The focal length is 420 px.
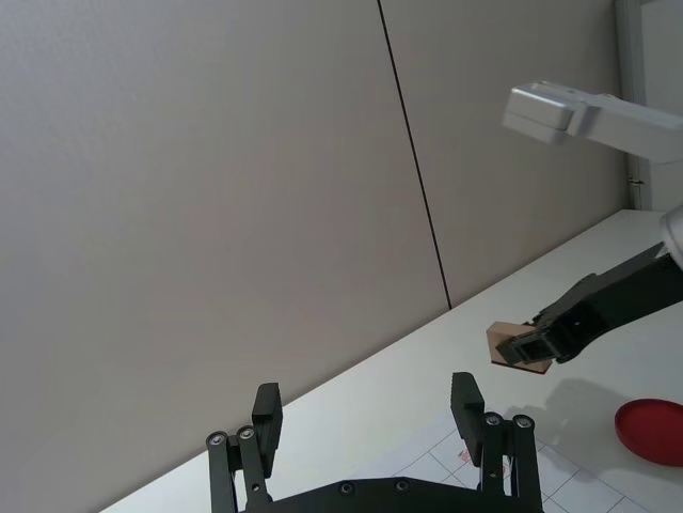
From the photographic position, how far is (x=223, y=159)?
427mm

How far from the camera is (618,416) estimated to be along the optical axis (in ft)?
1.109

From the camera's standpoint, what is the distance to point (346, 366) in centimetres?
53.3

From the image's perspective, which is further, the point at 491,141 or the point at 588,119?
the point at 491,141

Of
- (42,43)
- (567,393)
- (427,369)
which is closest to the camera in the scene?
(42,43)

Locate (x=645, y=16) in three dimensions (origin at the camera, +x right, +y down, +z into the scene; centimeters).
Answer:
(46.4, -35.9, 64.1)

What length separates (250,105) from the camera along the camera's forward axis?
1.413ft

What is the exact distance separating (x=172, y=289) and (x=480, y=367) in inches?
13.39

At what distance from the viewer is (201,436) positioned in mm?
454

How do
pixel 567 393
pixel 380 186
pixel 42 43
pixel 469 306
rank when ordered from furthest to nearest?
1. pixel 469 306
2. pixel 380 186
3. pixel 567 393
4. pixel 42 43

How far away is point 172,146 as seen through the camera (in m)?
0.402

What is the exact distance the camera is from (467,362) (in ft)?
1.565

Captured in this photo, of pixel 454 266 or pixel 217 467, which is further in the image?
pixel 454 266

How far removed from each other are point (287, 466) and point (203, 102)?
359mm

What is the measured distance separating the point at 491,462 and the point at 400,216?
1.365ft

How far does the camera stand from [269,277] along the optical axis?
0.468m

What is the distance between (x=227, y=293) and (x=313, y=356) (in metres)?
0.134

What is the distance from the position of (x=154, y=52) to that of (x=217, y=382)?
33.4cm

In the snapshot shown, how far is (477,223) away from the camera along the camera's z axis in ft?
1.996

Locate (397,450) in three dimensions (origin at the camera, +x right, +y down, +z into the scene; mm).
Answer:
(50, 183, 382)

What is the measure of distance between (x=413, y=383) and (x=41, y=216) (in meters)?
0.398

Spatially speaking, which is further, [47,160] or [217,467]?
[47,160]

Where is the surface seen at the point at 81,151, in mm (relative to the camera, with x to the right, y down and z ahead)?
(-231, -87, 368)
